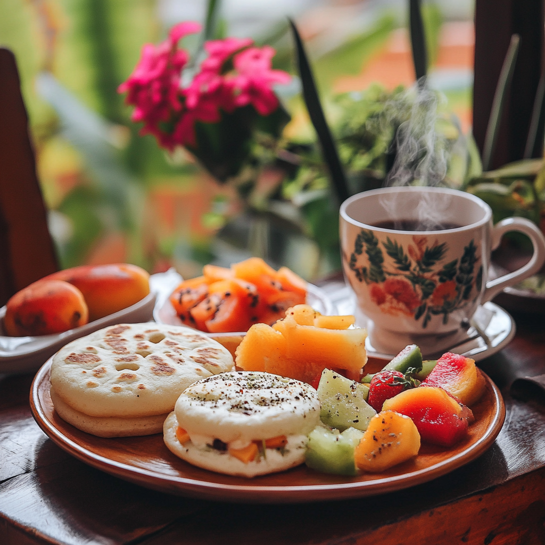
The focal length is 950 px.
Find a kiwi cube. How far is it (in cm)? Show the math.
Position in the image: (343, 402)
Edge pixels: (321, 373), (365, 429)
Apparent size = √((365 − 321)² + (429 − 373)²) = 71 px
True size ≈ 4.1 cm
Depth = focal length × true size ÷ apparent size = 950 × 4.1 ÷ 71 = 54.9 cm
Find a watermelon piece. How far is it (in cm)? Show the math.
Position in the image: (432, 414)
Edge pixels: (392, 397), (467, 431)
Apparent size = √((467 − 392)² + (431 − 397)²) = 82 px
True size ≈ 4.6 cm
Depth = focal length × true size ÷ apparent size = 950 × 4.6 ÷ 82 = 53.3 cm
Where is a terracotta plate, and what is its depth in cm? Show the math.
Position in the image: (258, 490)
Edge pixels: (36, 421), (487, 447)
Apparent size = √((487 − 36)² + (447 − 421)²) = 452 px
True size ≈ 24.4 cm
Depth = focal length × true size ÷ apparent size = 950 × 24.4 ÷ 452 = 51.3 cm
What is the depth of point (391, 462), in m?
0.513
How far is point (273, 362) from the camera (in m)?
0.586
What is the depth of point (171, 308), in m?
0.736
